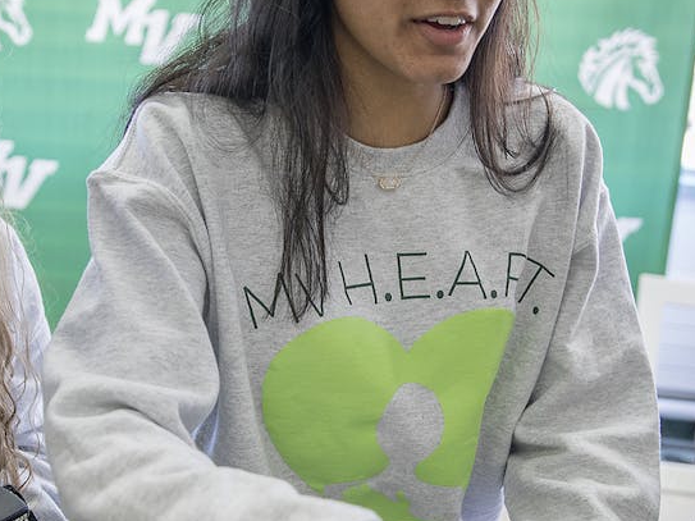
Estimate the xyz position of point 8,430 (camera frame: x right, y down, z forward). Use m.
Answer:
(-0.38, 0.19, 1.16)

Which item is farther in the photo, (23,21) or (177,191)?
(23,21)

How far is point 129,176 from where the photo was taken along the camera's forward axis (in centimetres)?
94

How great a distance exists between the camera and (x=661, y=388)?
178 inches

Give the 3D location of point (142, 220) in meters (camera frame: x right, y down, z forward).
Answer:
(-0.18, -0.03, 0.92)

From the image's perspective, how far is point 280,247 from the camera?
98 cm

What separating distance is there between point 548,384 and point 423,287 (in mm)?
166

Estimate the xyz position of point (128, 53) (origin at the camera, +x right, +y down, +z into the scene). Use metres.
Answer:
(-0.65, -0.61, 3.18)

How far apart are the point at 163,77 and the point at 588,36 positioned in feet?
7.28

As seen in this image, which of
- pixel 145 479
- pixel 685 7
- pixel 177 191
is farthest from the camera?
pixel 685 7

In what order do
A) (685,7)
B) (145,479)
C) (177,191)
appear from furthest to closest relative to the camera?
1. (685,7)
2. (177,191)
3. (145,479)

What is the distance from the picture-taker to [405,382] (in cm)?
100

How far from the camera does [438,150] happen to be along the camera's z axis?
41.8 inches

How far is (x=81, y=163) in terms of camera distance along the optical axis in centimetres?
321

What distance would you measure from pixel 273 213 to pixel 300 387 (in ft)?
0.54

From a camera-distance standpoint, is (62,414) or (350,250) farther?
(350,250)

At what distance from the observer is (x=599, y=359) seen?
41.5 inches

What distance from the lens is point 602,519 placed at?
0.97 m

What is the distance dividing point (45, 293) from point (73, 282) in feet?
0.31

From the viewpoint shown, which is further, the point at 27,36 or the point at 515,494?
the point at 27,36

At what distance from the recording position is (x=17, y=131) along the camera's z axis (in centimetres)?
320

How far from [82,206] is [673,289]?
172 centimetres

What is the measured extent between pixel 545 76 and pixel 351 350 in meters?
2.28
